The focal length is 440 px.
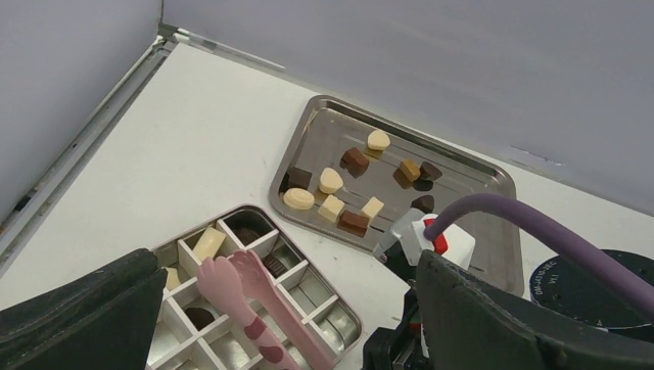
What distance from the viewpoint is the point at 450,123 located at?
774 millimetres

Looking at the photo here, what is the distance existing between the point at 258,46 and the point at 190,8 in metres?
0.120

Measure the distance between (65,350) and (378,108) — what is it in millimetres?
715

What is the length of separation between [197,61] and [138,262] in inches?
24.06

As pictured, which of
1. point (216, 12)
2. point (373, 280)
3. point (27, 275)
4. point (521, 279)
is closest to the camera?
point (27, 275)

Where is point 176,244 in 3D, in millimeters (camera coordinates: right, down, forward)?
(-145, 57, 414)

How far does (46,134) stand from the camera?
501 millimetres

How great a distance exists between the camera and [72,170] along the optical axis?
1.640ft

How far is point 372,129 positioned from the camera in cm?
70.6

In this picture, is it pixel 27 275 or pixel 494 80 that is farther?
pixel 494 80

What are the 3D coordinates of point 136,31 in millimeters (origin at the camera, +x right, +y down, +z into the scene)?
(-283, -227, 647)

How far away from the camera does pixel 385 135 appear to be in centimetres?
67.4

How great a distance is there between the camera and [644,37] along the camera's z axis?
2.071 feet

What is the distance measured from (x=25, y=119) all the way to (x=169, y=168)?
15.9 cm

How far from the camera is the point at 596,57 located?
0.662m

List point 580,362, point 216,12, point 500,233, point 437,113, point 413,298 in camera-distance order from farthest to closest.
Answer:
point 437,113 → point 216,12 → point 500,233 → point 413,298 → point 580,362

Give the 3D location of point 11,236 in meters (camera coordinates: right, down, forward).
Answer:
(-0.336, 0.055, 0.445)

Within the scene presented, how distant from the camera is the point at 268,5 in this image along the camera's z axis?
68.1 cm

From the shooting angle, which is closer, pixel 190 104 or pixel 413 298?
pixel 413 298

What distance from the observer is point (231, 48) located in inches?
28.91

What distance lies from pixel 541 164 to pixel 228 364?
2.106ft

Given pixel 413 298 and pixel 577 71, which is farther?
pixel 577 71

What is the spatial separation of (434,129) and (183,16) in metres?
0.456
